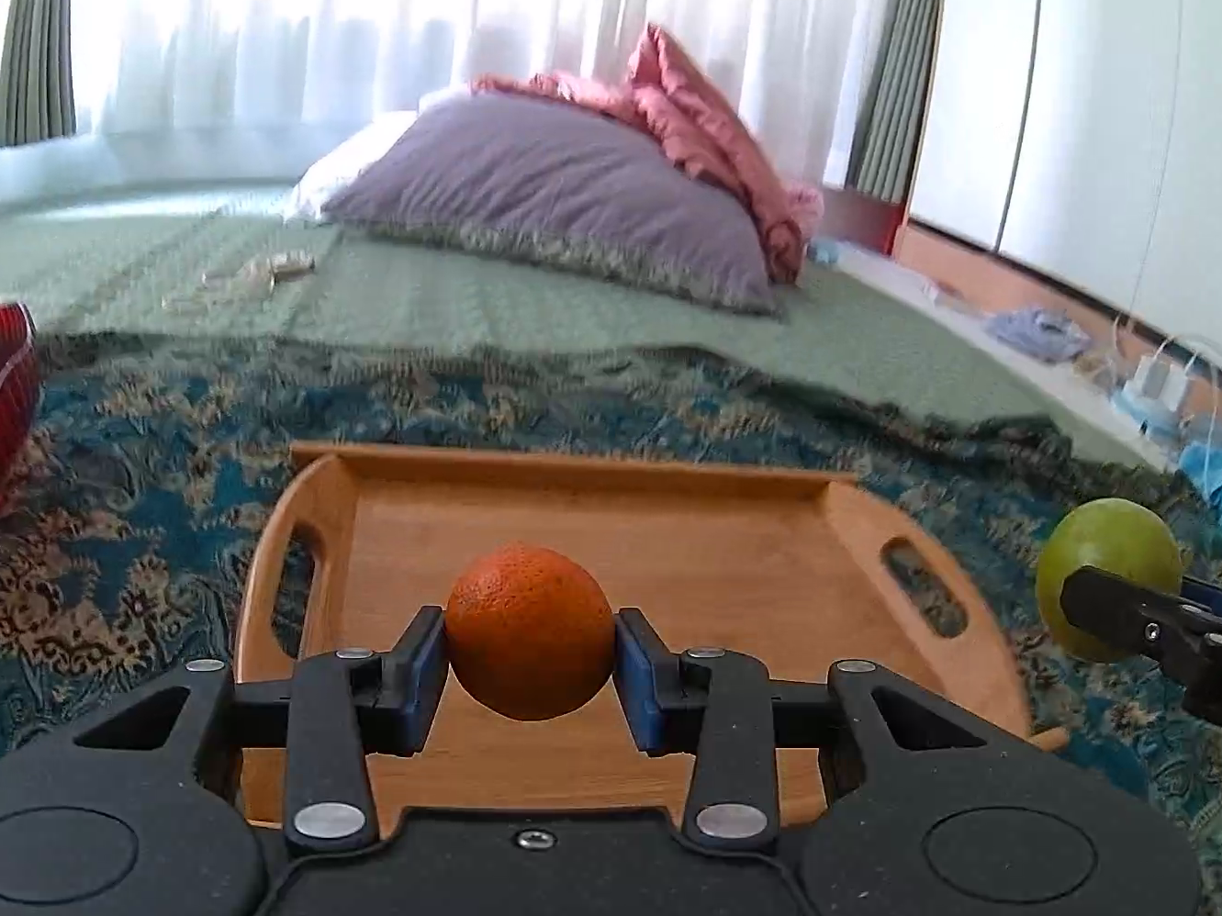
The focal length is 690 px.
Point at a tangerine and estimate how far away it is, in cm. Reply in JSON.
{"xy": [530, 621], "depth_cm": 13.0}
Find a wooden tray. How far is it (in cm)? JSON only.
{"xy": [765, 564], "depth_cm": 37.7}
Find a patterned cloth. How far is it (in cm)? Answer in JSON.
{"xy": [106, 572], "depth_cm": 29.4}
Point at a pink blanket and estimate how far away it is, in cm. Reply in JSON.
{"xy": [667, 99], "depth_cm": 108.9}
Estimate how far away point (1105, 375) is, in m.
0.873
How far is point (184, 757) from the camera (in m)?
0.067
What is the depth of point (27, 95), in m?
1.073
